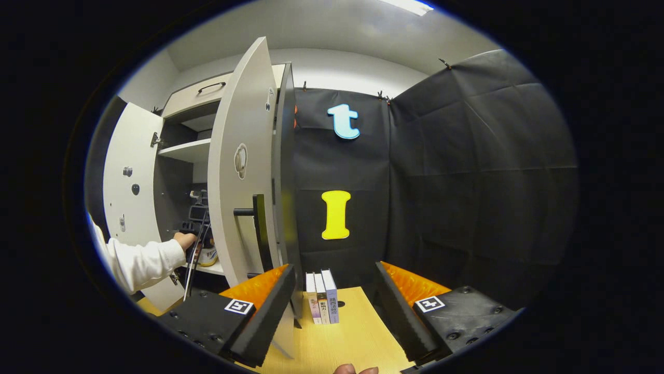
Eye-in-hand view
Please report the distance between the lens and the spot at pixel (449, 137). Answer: Estimated at 61.2 cm.
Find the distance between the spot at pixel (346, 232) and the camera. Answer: Looks like 100.3 cm.
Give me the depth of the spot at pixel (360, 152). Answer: Roughly 101.6 cm.
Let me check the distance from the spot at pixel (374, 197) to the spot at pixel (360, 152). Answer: Around 33.0 cm, point to point.
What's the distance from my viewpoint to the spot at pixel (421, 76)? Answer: I'd estimate 117.0 cm.
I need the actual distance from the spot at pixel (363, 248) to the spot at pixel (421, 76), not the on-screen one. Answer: Roughly 196.1 cm.
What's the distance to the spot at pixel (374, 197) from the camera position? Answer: About 103.3 cm from the camera.
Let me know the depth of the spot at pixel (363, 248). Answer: Around 102.4 cm.
